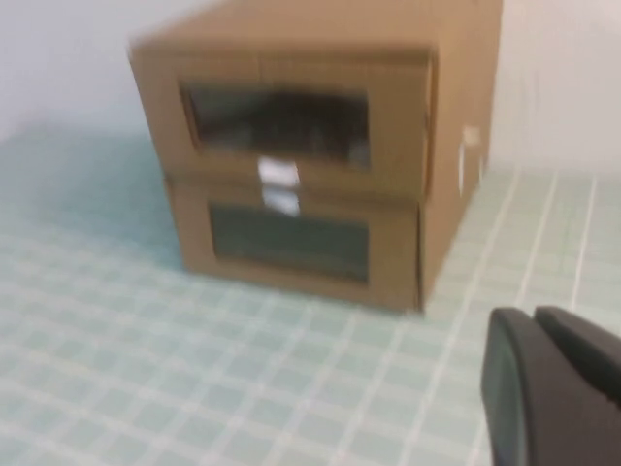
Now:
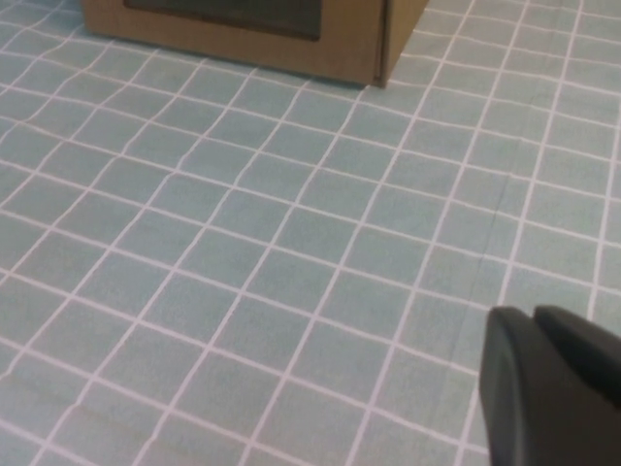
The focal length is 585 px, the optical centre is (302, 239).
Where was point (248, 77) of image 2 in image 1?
[313, 307]
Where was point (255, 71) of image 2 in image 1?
[315, 299]
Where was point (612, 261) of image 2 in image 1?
out of view
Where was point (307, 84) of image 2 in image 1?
[357, 310]
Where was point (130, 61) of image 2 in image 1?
[218, 296]
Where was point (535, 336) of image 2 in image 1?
on the gripper
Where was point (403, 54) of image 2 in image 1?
[438, 283]
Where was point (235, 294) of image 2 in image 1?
out of view
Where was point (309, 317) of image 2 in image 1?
out of view
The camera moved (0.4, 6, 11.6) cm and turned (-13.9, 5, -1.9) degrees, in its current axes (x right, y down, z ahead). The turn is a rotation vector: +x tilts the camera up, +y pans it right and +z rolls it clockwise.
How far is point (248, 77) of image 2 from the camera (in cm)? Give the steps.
Same point in image 1: (313, 307)
Lens distortion: small
Corrected for the turn = (313, 307) rotated by (13.9, -5, 1.9) degrees = (262, 164)
Disparity in y = 164 − 77 = 87 px
Pixels from centre = 164 − 239 = -75 px
Depth = (focal length × move down − pixels from centre × move ahead) / disparity = (585 × 6 − (-75) × 11.6) / 87 = (3510 − (-870)) / 87 = 4380 / 87 = 50.3 cm
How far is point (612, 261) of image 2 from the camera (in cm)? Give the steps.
Same point in image 1: out of view, so can't triangulate
Estimated depth ≈ 36.5 cm
